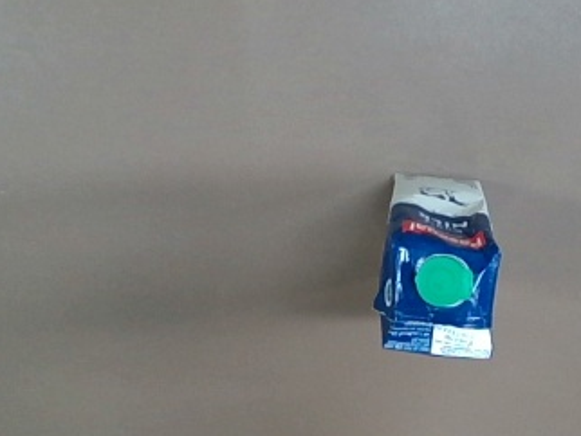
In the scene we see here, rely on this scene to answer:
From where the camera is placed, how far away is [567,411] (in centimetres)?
62.7

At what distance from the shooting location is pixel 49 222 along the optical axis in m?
0.66

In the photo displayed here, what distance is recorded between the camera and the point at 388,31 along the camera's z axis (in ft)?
1.91

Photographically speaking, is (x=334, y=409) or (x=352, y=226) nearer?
(x=352, y=226)

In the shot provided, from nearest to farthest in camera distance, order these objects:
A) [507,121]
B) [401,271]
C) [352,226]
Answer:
[401,271]
[507,121]
[352,226]

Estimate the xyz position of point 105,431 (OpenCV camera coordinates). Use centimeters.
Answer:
(-17.6, 20.7, 70.0)

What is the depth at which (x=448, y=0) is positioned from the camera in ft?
1.86

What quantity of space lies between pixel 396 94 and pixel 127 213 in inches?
10.30

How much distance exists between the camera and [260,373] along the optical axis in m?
0.66

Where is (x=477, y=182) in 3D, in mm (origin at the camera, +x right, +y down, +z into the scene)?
(162, -31, 592)

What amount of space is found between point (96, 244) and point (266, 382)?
20.1 cm

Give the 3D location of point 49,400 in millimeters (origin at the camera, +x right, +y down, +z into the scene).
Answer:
(-228, 176, 701)

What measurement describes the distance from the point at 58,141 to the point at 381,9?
11.97 inches

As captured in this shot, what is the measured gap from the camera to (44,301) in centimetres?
68.0

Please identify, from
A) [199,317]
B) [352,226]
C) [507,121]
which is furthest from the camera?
[199,317]

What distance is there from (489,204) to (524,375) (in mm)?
167

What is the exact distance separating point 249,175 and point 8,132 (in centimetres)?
21.5

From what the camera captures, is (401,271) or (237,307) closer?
(401,271)

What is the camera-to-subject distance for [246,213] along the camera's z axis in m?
0.63

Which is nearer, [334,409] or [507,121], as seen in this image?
[507,121]

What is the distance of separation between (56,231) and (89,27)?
0.18 m

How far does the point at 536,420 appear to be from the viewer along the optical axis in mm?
634

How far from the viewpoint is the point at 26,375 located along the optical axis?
0.70 m
